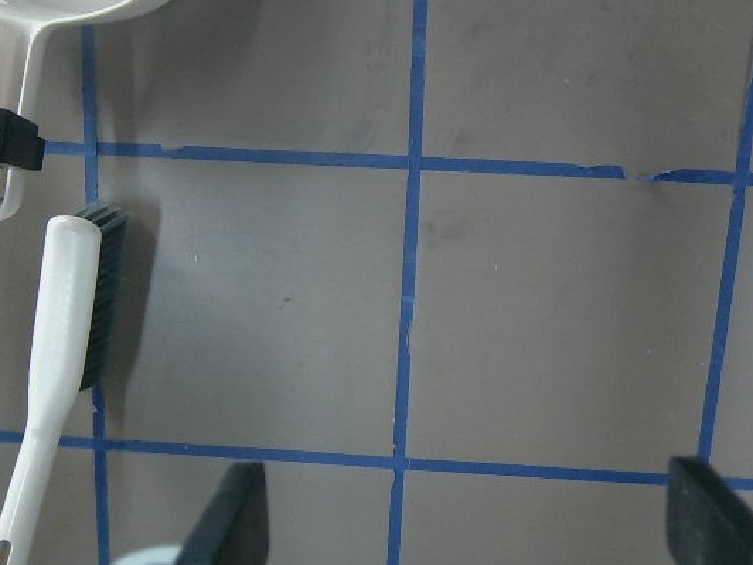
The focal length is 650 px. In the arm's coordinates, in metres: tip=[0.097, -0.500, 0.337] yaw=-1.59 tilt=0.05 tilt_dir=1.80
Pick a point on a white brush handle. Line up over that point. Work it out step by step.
White brush handle: pixel (74, 240)
Spot straight below the gripper: (455, 266)
Offset right in the picture: about -0.258 m
Offset up in the picture: about 0.029 m
Picture right, in the arm's axes = (cos(yaw), sin(yaw)) = (cos(-1.59), sin(-1.59)) = (-0.019, -1.000)
Picture up, in the arm's axes = (-sin(yaw), cos(yaw)) = (1.000, -0.019)
Move = offset right * picture right + offset up * picture up = -0.258 * (-0.019, -1.000) + 0.029 * (1.000, -0.019) = (0.034, 0.257) m
New position = tip + move = (0.097, -0.500) + (0.034, 0.257) = (0.131, -0.243) m
Distance to move = sqrt(0.034^2 + 0.257^2) = 0.259 m
Lined up already (within 0.02 m)? 0.259 >= 0.02, so no
